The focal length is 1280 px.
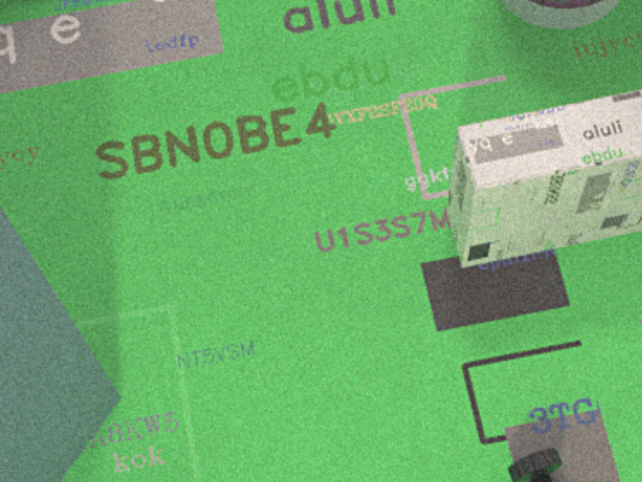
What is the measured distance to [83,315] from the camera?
0.500 metres

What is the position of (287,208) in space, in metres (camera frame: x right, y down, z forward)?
(-0.013, -0.013, 0.515)

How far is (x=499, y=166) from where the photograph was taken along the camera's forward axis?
440 millimetres

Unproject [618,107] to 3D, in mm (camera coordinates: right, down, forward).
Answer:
(104, -46, 447)

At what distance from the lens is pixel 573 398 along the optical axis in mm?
479

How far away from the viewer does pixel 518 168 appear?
1.442 ft

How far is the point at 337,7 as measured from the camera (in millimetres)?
552

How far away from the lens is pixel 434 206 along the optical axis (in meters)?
0.513

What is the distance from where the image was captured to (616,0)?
543 millimetres

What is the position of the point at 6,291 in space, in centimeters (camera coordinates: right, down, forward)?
(-8.7, 1.4, 35.7)

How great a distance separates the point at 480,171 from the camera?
43.9cm

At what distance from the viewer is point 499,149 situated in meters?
0.443

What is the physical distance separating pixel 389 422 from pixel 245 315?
0.070 m
